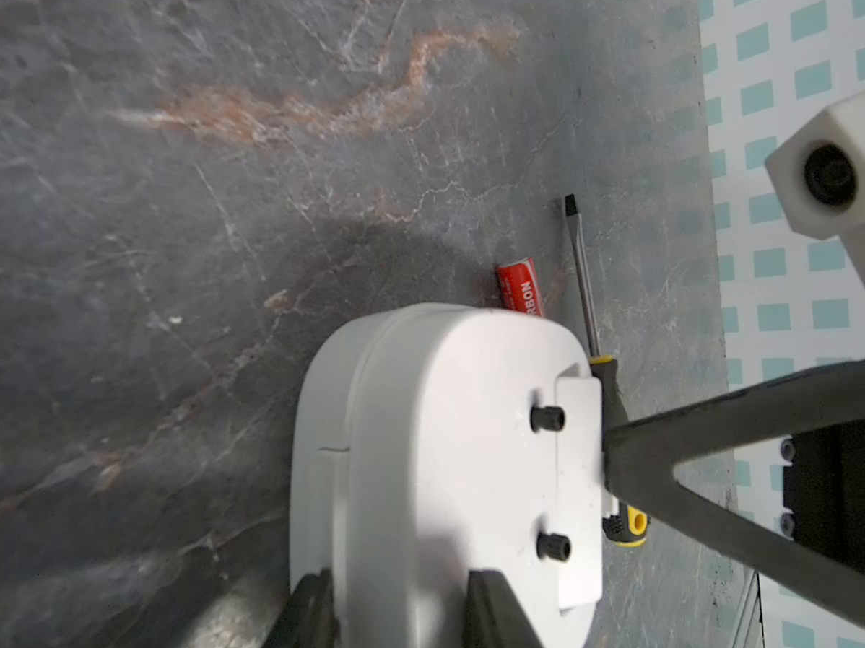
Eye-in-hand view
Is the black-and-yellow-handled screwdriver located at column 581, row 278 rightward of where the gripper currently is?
Yes.
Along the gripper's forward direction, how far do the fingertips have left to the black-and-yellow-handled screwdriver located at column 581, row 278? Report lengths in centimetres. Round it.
Around 16 cm.
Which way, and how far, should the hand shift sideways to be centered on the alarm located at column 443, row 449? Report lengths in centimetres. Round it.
Right 1 cm.
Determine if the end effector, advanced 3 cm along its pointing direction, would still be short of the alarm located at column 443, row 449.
No.
